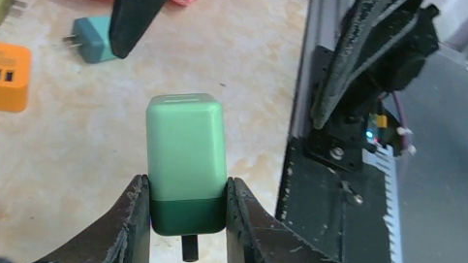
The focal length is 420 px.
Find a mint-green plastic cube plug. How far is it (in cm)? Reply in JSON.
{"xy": [186, 144], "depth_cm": 13.6}
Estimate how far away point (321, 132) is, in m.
0.457
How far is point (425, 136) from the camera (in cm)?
53.9
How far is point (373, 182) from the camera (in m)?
0.448
